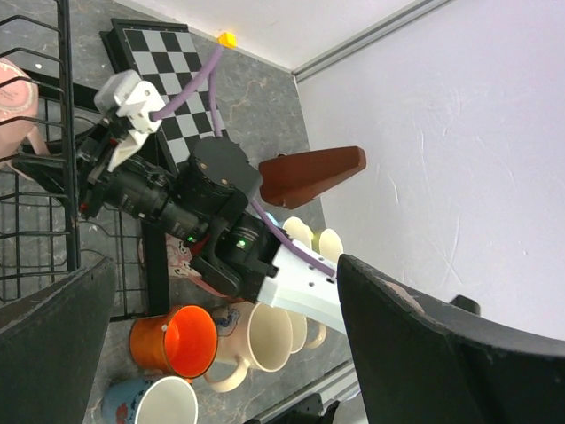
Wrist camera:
Suppose someone insists the pink cup at 11,102 is not closer to the camera than the orange cup at 175,337. Are they wrong or right? Return JSON.
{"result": "wrong"}

Along the camera's left-right direction, which way would the beige cup at 243,352 have to move to get closer to the pink cup at 11,102: left or right? Return JSON.
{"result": "left"}

Suppose the pink cup at 11,102 leans over sideways onto the beige cup at 243,352. Which side of the pink cup at 11,102 should be propped, left or right, camera's view? Return JSON.
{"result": "right"}

Suppose the image is a map with north at the bottom. Is the pink cup at 11,102 north of the beige cup at 243,352? Return JSON.
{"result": "no"}

